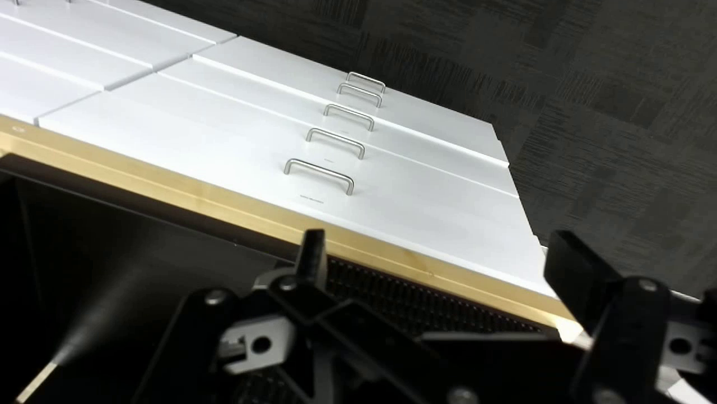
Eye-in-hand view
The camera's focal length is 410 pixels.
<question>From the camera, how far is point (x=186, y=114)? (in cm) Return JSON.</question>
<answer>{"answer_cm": 71.2}</answer>
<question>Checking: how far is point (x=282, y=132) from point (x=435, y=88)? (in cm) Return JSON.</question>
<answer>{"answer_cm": 70.0}</answer>
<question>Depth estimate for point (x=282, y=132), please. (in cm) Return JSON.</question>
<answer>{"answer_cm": 76.6}</answer>
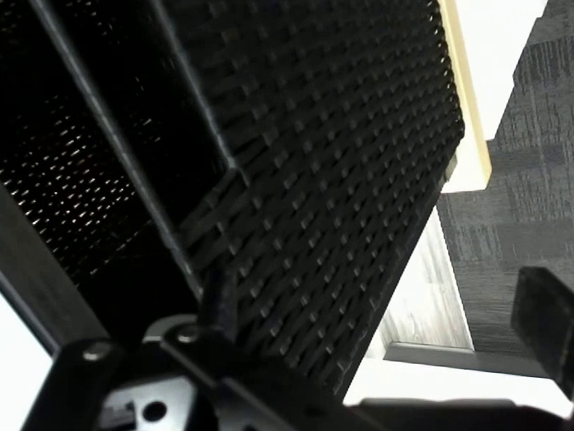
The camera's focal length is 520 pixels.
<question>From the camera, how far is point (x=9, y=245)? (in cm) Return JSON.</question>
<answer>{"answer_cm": 14.6}</answer>
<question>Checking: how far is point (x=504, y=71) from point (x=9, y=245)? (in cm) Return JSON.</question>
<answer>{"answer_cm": 60.2}</answer>
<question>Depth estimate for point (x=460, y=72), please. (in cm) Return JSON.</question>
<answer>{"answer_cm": 45.5}</answer>
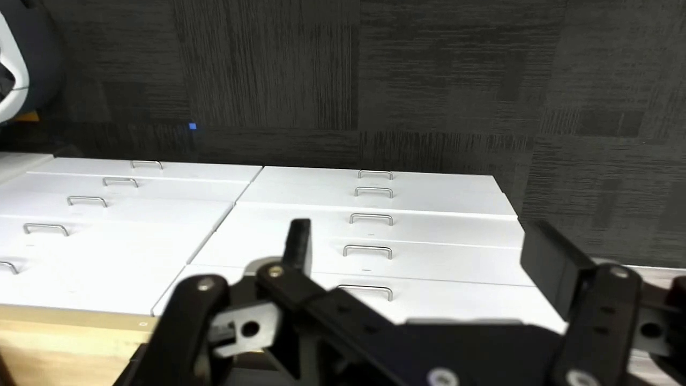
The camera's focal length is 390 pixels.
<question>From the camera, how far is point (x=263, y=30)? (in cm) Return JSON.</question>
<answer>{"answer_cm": 128.8}</answer>
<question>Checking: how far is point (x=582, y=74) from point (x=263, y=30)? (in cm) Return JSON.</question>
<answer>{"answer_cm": 103.4}</answer>
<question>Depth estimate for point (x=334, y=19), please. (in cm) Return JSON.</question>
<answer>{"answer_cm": 124.9}</answer>
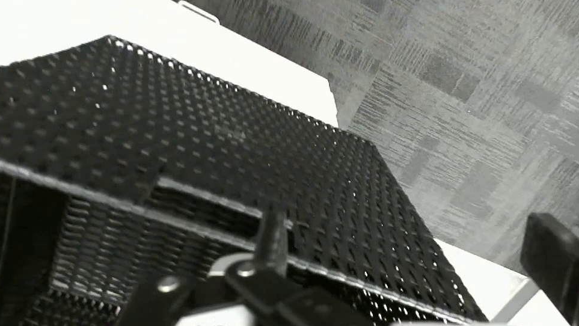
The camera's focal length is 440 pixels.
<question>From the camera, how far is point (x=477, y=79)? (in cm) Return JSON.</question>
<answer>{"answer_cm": 143.1}</answer>
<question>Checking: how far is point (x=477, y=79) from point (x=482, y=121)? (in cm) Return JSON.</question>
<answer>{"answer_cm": 15.3}</answer>
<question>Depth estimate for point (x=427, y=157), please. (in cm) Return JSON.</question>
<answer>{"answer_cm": 156.0}</answer>
